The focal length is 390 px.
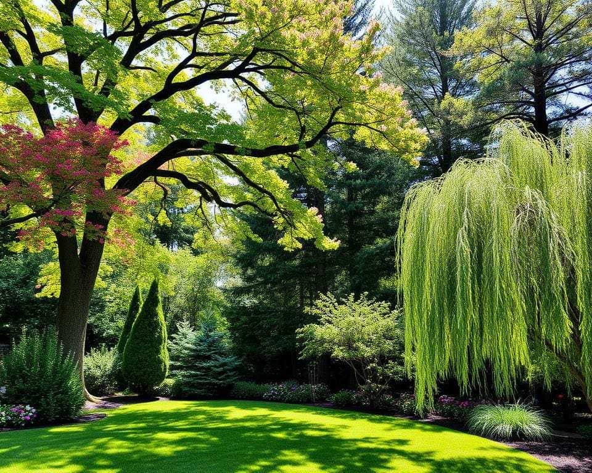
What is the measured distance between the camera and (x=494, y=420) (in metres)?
7.39

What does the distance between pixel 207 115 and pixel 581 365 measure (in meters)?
7.05

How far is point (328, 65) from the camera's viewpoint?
25.5ft

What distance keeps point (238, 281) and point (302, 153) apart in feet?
53.7

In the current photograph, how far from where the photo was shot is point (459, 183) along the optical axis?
4.07 m

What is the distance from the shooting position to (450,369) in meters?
5.07

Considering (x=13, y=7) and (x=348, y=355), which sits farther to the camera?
(x=348, y=355)

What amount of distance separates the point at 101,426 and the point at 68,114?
8.37 meters

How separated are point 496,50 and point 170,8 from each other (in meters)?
9.74

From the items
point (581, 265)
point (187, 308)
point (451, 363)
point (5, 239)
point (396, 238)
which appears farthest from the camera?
point (187, 308)

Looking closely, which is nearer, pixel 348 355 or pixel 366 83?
pixel 366 83

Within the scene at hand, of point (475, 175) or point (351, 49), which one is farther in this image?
point (351, 49)

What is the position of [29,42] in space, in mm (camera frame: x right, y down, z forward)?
(-6155, -4486, 9008)

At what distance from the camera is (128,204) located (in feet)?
27.1

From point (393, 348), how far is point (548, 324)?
712 centimetres

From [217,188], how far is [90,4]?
5587mm

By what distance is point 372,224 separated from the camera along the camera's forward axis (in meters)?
14.9

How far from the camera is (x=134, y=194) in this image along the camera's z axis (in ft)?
44.9

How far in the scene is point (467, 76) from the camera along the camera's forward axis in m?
12.9

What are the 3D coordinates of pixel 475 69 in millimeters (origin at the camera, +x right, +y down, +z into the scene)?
(5710, -5337, 12414)

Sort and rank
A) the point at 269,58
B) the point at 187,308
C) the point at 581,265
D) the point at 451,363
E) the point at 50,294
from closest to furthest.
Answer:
the point at 581,265 → the point at 451,363 → the point at 269,58 → the point at 50,294 → the point at 187,308

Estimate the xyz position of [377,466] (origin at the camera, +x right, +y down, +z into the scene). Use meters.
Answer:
(1.08, 3.06, 5.17)

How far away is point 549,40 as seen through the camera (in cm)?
1152
